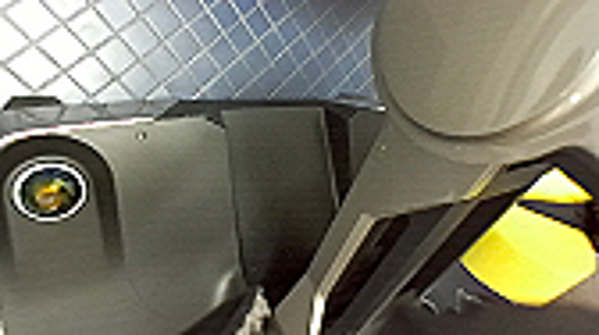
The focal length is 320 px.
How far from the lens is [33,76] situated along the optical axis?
0.48 metres

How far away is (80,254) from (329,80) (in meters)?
0.65

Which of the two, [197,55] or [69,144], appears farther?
[197,55]

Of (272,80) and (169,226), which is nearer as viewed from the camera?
(169,226)

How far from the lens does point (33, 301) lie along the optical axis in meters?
0.29

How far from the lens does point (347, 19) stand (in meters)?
0.79

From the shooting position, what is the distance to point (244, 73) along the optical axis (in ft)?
2.19

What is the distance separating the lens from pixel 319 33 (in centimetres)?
75.3

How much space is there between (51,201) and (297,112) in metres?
0.32

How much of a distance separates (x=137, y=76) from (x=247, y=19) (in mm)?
251

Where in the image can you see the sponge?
[536, 254]

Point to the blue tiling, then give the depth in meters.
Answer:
(222, 55), 0.637 meters

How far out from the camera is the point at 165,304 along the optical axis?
354 millimetres

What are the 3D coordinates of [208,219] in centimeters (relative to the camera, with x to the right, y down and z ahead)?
(-10.0, 5.0, 37.1)

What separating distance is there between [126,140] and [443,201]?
291 millimetres

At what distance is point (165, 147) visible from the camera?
0.34m

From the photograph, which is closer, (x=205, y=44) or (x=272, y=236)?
(x=272, y=236)

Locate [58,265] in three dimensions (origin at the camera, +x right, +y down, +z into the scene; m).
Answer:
(-0.221, 0.084, 0.297)

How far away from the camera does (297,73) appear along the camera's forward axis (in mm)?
739
